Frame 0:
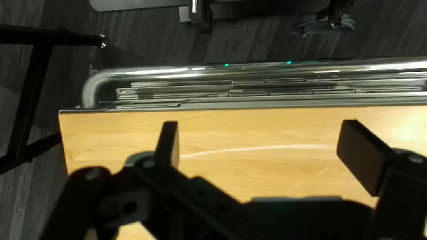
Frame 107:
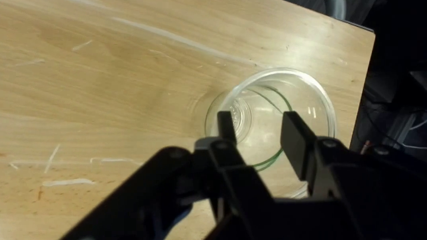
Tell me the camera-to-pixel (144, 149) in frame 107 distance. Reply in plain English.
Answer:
Looks like 11.4 in.
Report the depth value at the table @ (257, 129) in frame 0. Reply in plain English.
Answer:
16.4 in.
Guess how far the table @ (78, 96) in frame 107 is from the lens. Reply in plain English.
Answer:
Roughly 10.6 in.
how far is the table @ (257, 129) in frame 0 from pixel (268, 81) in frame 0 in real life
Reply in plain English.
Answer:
Close to 3.1 in.
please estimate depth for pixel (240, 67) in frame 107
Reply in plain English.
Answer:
Pixel (240, 67) in frame 107 sits about 12.3 in away.
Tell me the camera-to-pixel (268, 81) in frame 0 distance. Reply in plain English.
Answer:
About 17.4 in from the camera.
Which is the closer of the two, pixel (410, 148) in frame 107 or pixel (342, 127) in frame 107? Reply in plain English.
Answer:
The nearer one is pixel (342, 127) in frame 107.
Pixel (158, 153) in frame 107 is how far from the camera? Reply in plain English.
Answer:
Pixel (158, 153) in frame 107 sits about 4.6 in away.
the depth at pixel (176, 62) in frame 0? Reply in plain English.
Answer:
Pixel (176, 62) in frame 0 sits about 48.4 in away.
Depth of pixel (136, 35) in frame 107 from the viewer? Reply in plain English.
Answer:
11.0 in from the camera.
